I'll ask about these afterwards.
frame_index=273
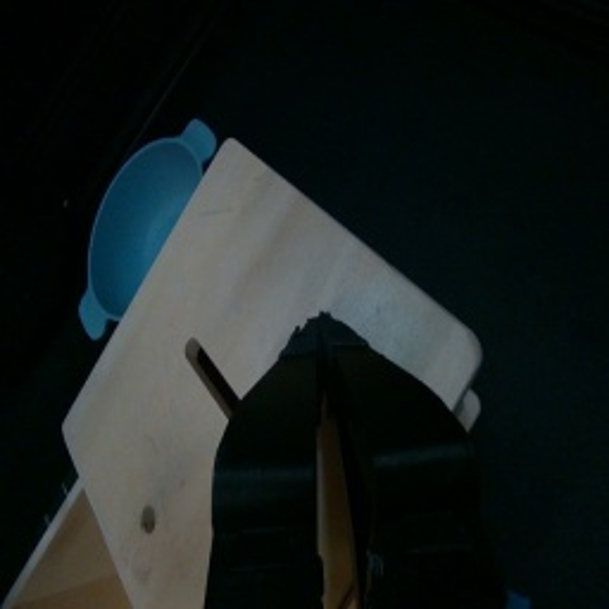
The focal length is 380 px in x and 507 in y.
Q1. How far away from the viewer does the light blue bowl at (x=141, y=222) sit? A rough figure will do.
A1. 352 millimetres.

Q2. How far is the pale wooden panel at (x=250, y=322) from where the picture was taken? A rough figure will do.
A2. 157 millimetres.

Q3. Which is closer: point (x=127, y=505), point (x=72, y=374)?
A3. Point (x=127, y=505).

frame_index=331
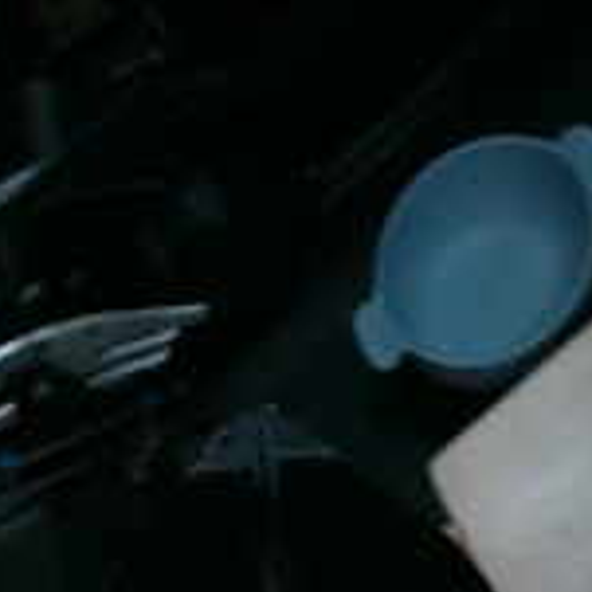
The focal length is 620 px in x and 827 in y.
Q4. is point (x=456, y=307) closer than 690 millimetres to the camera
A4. Yes.

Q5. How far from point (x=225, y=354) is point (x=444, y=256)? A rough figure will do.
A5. 179 millimetres.

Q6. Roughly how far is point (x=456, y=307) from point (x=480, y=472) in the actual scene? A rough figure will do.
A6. 165 millimetres.

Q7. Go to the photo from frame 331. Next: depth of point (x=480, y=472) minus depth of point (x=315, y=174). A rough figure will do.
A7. -288 millimetres.

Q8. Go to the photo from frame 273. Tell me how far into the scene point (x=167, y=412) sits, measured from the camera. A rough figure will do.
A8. 164 millimetres.

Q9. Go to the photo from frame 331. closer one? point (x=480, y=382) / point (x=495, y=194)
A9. Point (x=480, y=382).

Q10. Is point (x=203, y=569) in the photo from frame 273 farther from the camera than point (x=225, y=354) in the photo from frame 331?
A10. No.

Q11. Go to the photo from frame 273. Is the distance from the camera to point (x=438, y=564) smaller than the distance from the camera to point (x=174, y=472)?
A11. Yes.

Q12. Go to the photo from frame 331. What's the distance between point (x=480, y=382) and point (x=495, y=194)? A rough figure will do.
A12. 123 millimetres.

